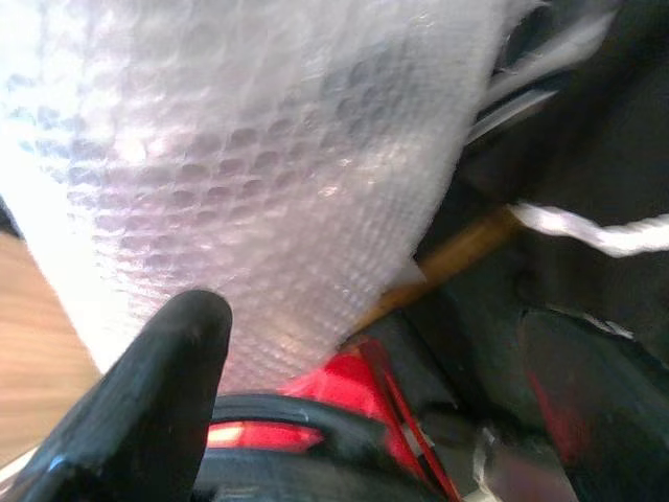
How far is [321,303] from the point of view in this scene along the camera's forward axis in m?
0.183

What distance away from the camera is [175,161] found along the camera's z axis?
0.112 metres

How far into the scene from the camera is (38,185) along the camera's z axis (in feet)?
0.376

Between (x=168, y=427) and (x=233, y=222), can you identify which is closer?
(x=168, y=427)

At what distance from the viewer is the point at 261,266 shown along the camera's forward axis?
145mm

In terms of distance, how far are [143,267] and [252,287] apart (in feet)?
0.118

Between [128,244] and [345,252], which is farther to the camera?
[345,252]

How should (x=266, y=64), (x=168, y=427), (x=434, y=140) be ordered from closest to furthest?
(x=168, y=427) → (x=266, y=64) → (x=434, y=140)

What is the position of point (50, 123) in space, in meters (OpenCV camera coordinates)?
(-0.069, -0.031, 0.101)

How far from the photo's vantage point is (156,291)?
14.5 cm

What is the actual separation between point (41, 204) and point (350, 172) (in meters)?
0.093

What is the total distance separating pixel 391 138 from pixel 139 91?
0.082 metres

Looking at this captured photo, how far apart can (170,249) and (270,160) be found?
0.043 metres

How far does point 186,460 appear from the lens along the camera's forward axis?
0.255ft

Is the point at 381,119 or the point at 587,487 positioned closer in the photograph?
the point at 587,487

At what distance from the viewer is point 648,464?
64 millimetres

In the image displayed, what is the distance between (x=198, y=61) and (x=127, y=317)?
9.7 cm

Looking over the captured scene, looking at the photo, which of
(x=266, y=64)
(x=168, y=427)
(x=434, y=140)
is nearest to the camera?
(x=168, y=427)

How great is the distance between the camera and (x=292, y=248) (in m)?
0.151

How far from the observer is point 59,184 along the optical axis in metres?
0.115

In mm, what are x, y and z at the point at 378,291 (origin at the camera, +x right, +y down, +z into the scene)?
(21, 19, 207)

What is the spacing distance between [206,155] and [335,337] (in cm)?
11.9

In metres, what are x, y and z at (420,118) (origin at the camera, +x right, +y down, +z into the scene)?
(0.031, -0.049, 0.153)
